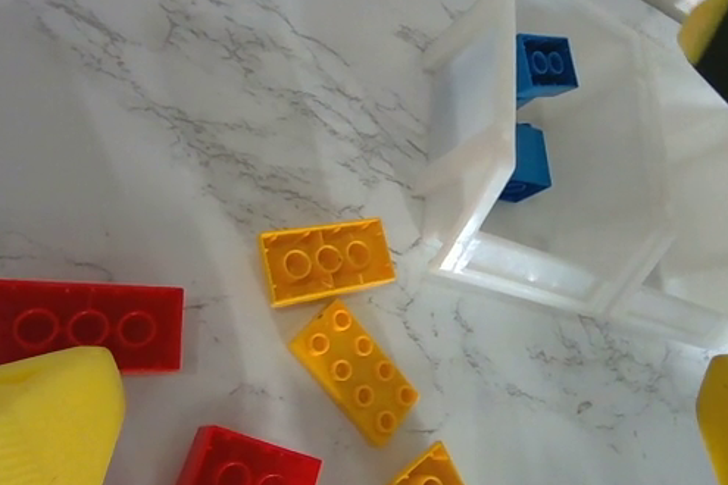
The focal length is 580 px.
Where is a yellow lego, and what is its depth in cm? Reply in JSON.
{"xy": [333, 259], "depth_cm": 26.8}
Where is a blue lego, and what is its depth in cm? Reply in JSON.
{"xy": [528, 181], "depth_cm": 34.0}
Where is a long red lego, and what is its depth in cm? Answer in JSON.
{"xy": [31, 318], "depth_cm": 19.5}
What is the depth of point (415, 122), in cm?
35.0
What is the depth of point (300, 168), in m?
0.30
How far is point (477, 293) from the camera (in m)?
0.33
